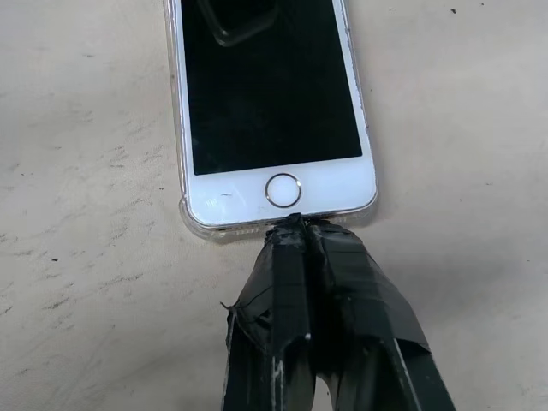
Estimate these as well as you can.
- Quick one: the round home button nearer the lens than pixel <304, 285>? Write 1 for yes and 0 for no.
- 0
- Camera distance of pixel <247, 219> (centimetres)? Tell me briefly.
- Somewhere near 10.4 centimetres.
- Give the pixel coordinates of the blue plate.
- I can't see the blue plate here.
